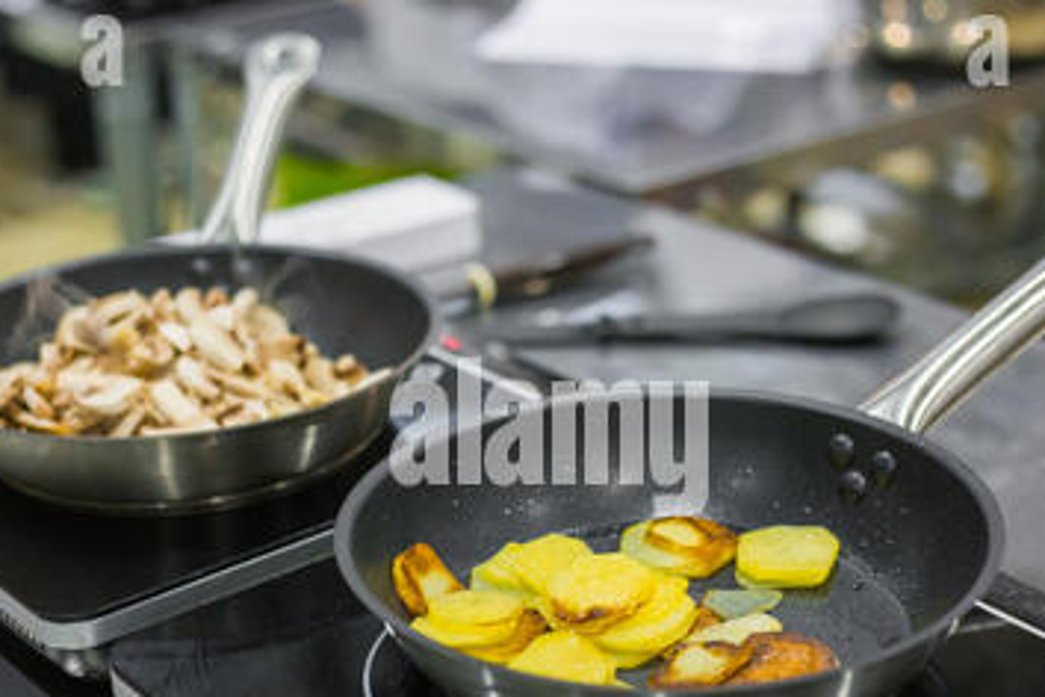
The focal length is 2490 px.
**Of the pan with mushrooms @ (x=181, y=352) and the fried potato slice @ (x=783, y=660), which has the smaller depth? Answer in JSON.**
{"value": "fried potato slice"}

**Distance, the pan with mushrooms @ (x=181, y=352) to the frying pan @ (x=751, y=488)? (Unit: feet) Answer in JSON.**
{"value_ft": 1.0}

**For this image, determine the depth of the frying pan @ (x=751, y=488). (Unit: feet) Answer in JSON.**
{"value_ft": 3.9}

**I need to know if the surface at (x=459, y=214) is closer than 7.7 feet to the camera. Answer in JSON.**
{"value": true}

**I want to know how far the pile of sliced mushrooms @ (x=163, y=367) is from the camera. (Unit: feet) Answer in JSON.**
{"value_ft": 4.2}

